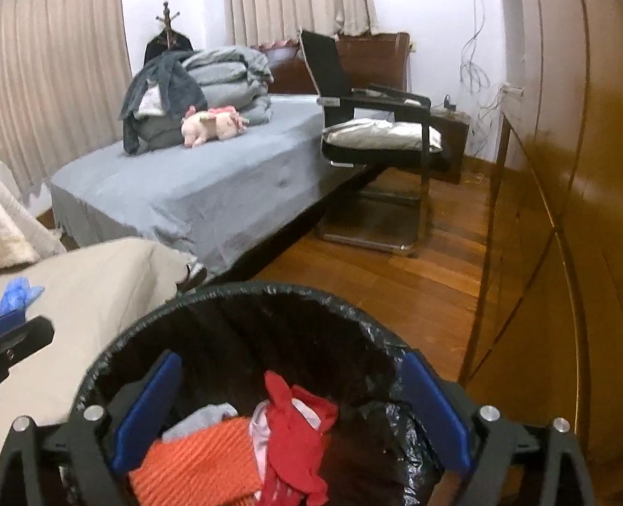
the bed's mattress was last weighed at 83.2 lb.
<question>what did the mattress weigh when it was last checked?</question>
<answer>the mattress weighed 83.2 lb.</answer>
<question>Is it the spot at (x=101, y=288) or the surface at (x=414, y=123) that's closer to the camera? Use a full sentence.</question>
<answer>Of the surface at (x=414, y=123) and the spot at (x=101, y=288), the one nearer the lens is the spot at (x=101, y=288).</answer>
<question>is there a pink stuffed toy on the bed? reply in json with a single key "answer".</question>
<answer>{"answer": "yes"}</answer>
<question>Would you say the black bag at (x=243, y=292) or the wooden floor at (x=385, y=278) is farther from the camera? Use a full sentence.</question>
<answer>Measured from the camera, the farther of the black bag at (x=243, y=292) and the wooden floor at (x=385, y=278) is the wooden floor.</answer>
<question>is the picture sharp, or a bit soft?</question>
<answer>it's a bit soft, with fine details looking smudged.</answer>
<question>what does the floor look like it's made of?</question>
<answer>it looks like it's made of polished wood boards.</answer>
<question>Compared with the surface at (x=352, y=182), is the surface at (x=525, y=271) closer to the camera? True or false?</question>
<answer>true</answer>
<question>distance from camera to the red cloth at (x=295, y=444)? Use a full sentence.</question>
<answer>Measured from the camera, the red cloth at (x=295, y=444) is 25.3 centimeters away.</answer>
